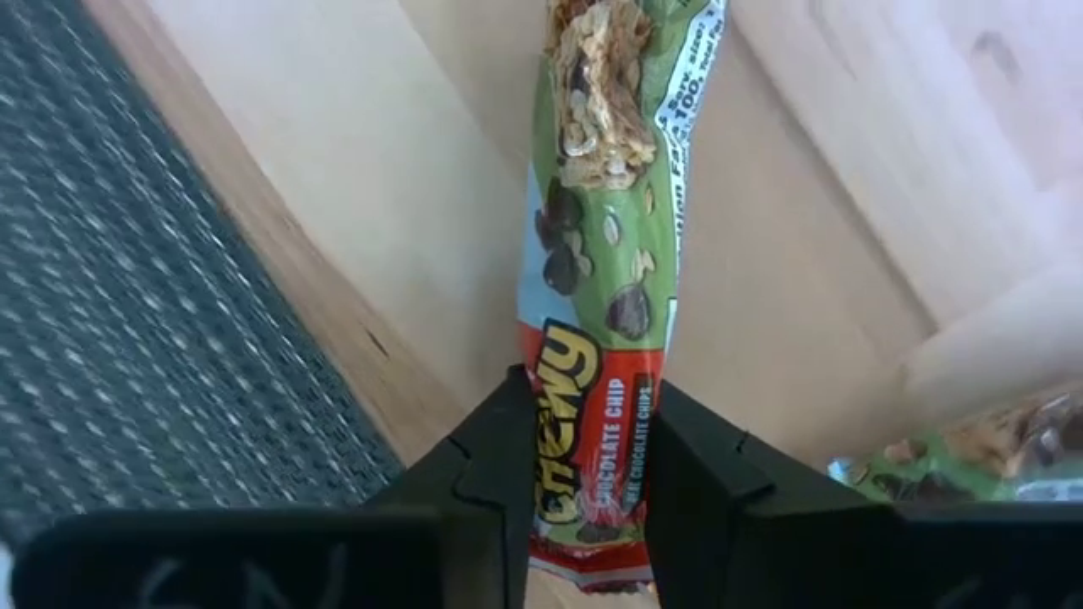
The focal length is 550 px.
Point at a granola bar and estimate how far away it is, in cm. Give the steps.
Location: (604, 254)
Edge pixels: (520, 277), (677, 298)
Size in pixels = √((677 - 520)² + (298 - 277)²) = 158 px
Real size ≈ 2.4 cm
Distance = focal length × real size / size in pixels = 550 × 2.4 / 158 = 8.4 cm
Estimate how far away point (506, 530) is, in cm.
5.8
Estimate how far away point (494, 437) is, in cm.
7.5
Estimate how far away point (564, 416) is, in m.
0.085
